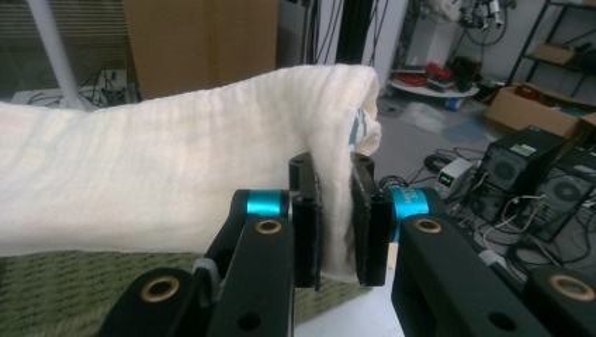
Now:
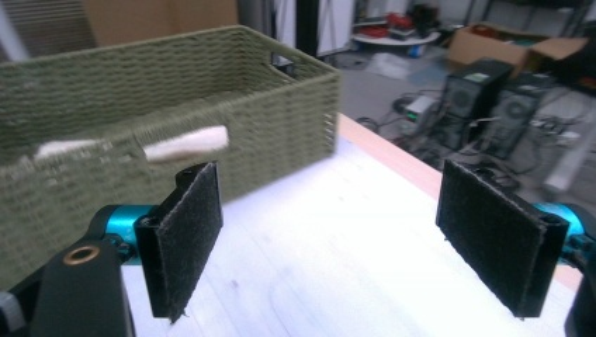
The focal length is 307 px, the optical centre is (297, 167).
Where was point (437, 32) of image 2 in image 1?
[478, 88]
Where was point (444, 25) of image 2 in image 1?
[486, 81]
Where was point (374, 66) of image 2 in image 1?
[408, 115]
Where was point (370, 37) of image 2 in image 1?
[407, 85]
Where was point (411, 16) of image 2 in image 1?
[451, 68]
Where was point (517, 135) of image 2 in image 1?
[566, 218]
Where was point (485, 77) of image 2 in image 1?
[533, 151]
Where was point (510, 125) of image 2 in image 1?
[558, 207]
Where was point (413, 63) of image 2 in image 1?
[450, 117]
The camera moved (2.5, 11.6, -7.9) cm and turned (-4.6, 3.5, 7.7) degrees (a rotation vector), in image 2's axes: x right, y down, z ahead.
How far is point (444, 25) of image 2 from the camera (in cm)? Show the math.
Match in image 1: (486, 81)
Lens distortion: small
Without the rotation = (486, 81) rotated by (4.6, -3.5, -7.7) degrees = (451, 34)
Shift in y = 34 − 25 = 9 px, too small to triangulate
Depth ≈ 279.3 cm
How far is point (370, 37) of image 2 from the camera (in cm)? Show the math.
Match in image 1: (407, 85)
Lens distortion: small
Without the rotation = (407, 85) rotated by (4.6, -3.5, -7.7) degrees = (375, 47)
Shift in y = 47 − 37 = 10 px
Pixels from centre = 47 − 167 = -120 px
Depth = (focal length × move down − pixels from centre × move ahead) / shift = (307 × 11.6 − (-120) × (-7.9)) / 10 = (3561.2 − 948) / 10 = 2613.2 / 10 = 261.3 cm
